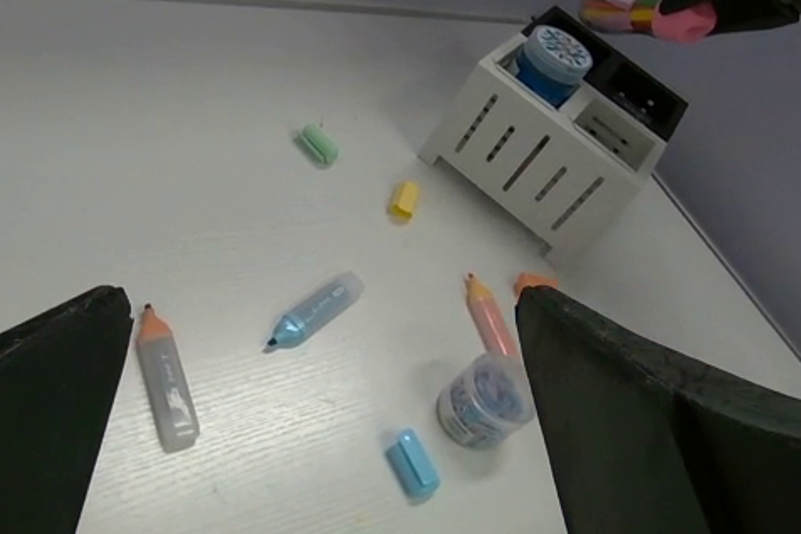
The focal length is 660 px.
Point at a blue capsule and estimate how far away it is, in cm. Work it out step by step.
Location: (412, 462)
Endpoints: (396, 435), (429, 497)
Apparent size = sqrt((429 - 396)**2 + (497 - 435)**2) = 70 px
True size ~ 4.8 cm
Depth = focal length * true size / apparent size = 660 * 4.8 / 70 = 45.3 cm
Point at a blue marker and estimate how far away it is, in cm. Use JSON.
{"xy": [314, 311], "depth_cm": 51.1}
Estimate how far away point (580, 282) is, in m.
0.67
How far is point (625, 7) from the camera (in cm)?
60.6
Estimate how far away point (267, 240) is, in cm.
55.0
